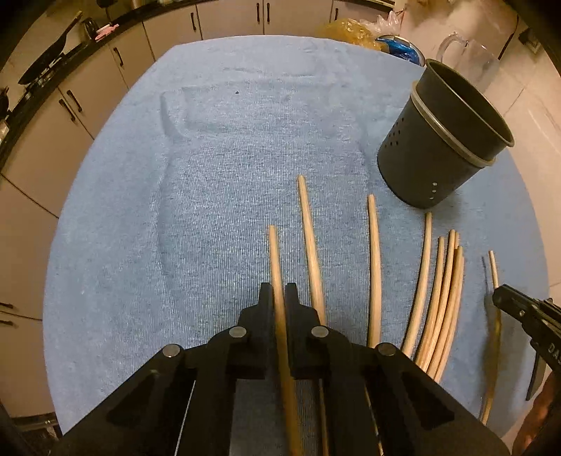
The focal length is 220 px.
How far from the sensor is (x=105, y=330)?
11.1 cm

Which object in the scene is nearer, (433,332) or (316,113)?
(433,332)

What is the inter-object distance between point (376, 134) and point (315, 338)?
0.196 metres

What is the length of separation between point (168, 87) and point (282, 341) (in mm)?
311

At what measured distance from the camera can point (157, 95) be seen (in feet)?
0.673

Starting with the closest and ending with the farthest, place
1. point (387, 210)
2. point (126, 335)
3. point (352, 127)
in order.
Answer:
point (126, 335)
point (387, 210)
point (352, 127)

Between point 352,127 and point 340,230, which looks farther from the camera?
point 352,127

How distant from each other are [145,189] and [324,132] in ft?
0.544

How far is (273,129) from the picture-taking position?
17.8 centimetres

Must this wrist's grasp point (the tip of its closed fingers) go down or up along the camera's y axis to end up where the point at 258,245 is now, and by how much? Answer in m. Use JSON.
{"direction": "up", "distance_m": 0.027}

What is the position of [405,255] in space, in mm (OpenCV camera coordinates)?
(95, 16, 141)

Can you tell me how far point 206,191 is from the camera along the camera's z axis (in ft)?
0.503

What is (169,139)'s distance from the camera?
0.173 metres

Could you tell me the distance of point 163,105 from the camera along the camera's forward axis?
0.195 meters

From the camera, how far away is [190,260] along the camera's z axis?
0.441 feet

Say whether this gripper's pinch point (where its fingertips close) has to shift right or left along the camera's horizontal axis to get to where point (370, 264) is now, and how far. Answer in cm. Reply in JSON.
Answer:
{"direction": "right", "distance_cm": 6.3}

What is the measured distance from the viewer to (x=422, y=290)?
12.6 centimetres

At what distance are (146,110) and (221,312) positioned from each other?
0.244 metres

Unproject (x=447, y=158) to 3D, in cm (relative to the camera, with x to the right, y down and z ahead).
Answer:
(10.8, -4.9, 10.1)

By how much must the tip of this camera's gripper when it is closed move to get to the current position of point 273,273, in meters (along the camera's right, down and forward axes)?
(-0.003, -0.011, 0.001)

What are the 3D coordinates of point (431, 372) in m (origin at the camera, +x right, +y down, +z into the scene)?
(0.113, 0.102, 0.104)

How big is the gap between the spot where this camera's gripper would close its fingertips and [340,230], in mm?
59

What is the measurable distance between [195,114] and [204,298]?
0.586 ft

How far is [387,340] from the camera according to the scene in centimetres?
11.9

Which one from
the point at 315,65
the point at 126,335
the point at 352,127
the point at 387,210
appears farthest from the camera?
the point at 315,65

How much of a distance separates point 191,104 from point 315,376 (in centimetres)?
25.8
